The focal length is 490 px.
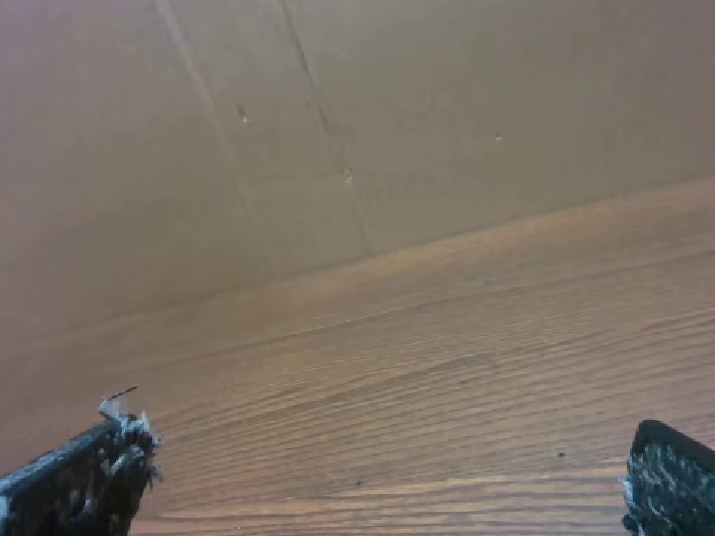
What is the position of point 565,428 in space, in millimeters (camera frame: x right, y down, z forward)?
(134, 103, 302)

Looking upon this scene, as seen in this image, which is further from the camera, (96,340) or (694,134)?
(96,340)

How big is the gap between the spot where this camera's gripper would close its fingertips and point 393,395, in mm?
306

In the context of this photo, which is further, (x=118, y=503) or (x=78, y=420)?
(x=78, y=420)

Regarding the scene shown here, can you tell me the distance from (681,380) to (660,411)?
1.22 inches

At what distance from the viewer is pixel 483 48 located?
0.524 metres

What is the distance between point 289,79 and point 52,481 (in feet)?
1.878

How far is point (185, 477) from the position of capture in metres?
0.398

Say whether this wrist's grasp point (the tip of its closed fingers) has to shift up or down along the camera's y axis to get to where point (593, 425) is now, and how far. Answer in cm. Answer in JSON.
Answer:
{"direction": "down", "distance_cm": 6.6}

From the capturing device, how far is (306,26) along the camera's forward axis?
552mm

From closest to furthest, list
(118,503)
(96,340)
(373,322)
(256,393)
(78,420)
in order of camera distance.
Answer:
(118,503)
(256,393)
(373,322)
(78,420)
(96,340)

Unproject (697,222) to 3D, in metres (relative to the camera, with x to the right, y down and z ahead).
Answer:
(0.336, -0.045, 0.448)

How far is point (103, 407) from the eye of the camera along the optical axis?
1.811 ft

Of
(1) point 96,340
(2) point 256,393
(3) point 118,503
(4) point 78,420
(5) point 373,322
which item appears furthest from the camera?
(1) point 96,340

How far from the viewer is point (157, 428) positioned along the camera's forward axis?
477mm

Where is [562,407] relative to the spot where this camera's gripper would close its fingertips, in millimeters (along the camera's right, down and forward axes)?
(131, 60, 222)

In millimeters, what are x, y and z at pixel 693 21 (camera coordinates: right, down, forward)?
(350, -258, 471)

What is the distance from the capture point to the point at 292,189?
645 mm

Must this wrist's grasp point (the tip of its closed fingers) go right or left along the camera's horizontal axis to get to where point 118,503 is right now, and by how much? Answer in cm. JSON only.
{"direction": "left", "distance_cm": 4.8}

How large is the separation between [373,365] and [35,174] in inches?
22.96

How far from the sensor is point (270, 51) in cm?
57.3

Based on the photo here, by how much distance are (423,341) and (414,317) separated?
0.149 ft

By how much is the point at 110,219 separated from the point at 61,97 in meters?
0.169

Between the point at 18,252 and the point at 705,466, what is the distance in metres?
0.913

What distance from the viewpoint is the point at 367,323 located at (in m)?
0.507

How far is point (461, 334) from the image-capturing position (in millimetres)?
432
